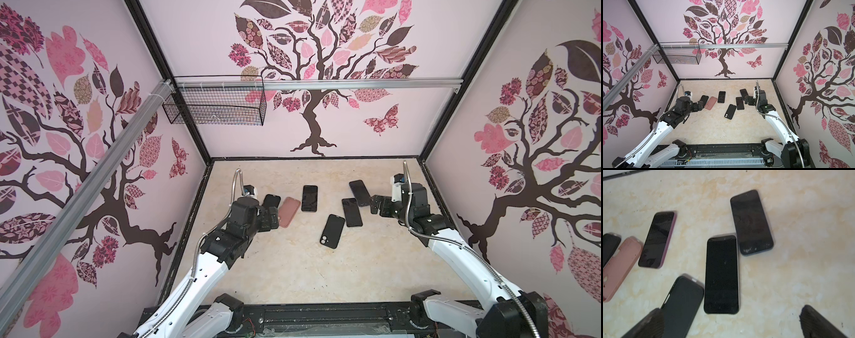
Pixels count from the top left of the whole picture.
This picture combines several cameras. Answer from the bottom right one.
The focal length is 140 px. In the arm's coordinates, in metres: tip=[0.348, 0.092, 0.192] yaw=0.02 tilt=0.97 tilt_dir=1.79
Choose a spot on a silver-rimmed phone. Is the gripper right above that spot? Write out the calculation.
Silver-rimmed phone: at (721, 274)
Going straight down, the gripper lands at: (758, 311)
Offset right in the image ≈ -0.067 m
Offset up in the image ≈ 0.064 m
Image right, in the arm's axes = (cos(yaw), sin(yaw)) = (cos(0.02), sin(0.02)) = (1.000, 0.020)
Image up, in the arm's axes = (-sin(yaw), cos(yaw)) = (-0.020, 1.000)
Move = offset right · image right + offset up · image up = -0.067 · (1.000, 0.020) + 0.064 · (-0.020, 1.000) = (-0.068, 0.063) m
New position = tip + move = (0.348, 0.092) + (-0.068, 0.063) = (0.280, 0.155) m
Length of the move = √((-0.068)² + 0.063²) = 0.093 m
Lined up (within 0.02 m)? 0.093 ≥ 0.02, so no
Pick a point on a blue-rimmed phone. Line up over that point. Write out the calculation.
Blue-rimmed phone: at (750, 221)
Going straight down, the gripper lands at: (758, 311)
Offset right in the image ≈ 0.001 m
Offset up in the image ≈ 0.167 m
Image right, in the arm's axes = (cos(yaw), sin(yaw)) = (cos(0.02), sin(0.02)) = (1.000, 0.020)
Image up, in the arm's axes = (-sin(yaw), cos(yaw)) = (-0.020, 1.000)
Move = offset right · image right + offset up · image up = 0.001 · (1.000, 0.020) + 0.167 · (-0.020, 1.000) = (-0.002, 0.167) m
New position = tip + move = (0.348, 0.092) + (-0.002, 0.167) = (0.346, 0.259) m
Length of the move = √((-0.002)² + 0.167²) = 0.167 m
Lined up before the move (within 0.02 m)? 0.167 ≥ 0.02, so no
